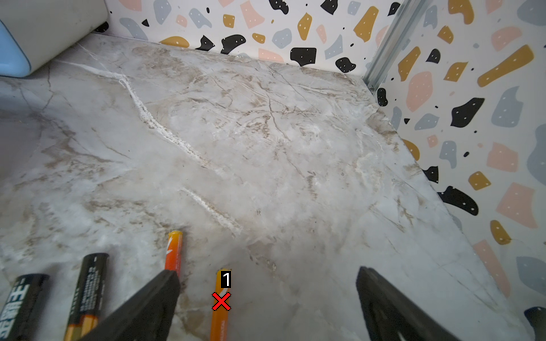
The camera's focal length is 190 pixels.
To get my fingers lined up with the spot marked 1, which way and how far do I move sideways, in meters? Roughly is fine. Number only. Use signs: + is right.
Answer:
-0.03
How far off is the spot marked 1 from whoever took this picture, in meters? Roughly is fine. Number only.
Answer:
0.13
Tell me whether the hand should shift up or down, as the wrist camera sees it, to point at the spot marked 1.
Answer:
down
